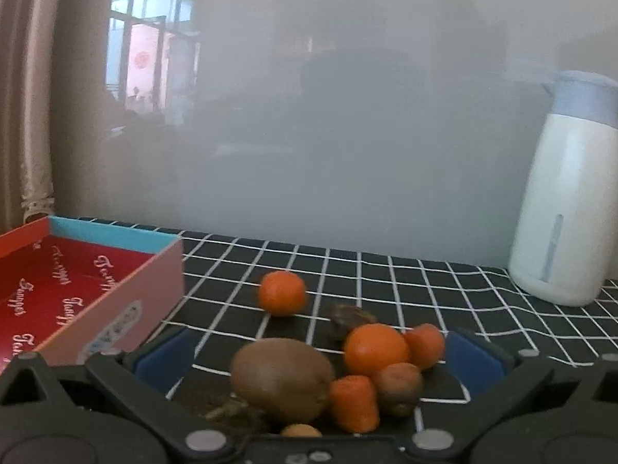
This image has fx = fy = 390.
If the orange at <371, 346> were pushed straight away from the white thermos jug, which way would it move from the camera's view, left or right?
left
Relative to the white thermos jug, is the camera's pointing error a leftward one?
yes
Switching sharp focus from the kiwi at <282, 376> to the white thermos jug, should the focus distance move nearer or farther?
farther
